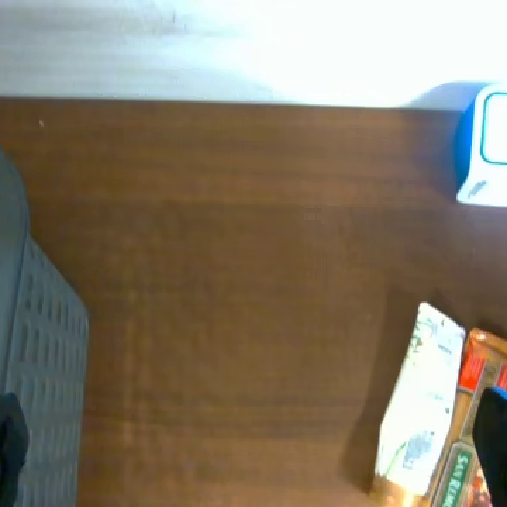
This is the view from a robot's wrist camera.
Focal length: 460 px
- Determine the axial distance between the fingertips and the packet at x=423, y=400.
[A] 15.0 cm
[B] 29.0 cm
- [B]
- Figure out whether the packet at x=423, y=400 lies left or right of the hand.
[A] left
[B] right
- [B]
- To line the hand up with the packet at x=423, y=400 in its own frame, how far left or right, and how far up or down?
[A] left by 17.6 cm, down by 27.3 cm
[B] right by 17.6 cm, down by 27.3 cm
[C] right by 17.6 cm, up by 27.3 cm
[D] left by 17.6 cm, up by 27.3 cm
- [B]
